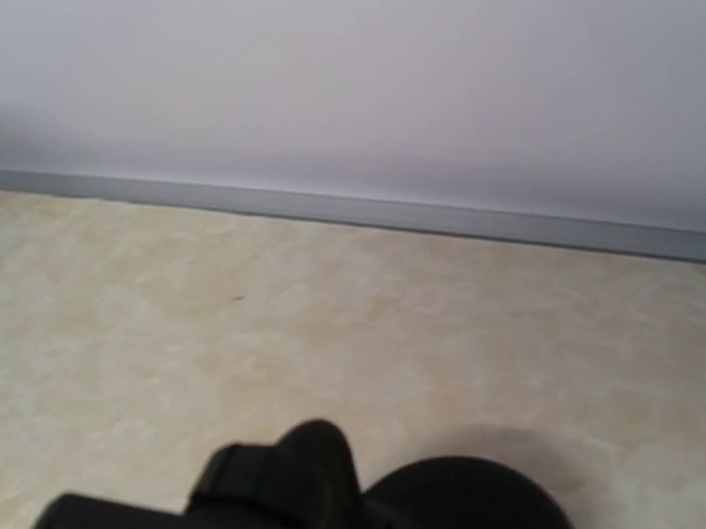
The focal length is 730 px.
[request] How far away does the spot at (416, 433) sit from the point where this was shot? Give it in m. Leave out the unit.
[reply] 0.35
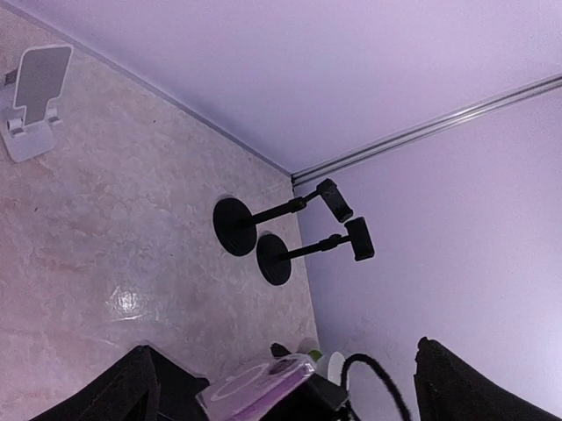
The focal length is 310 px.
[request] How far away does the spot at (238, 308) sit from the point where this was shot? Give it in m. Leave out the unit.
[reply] 0.52
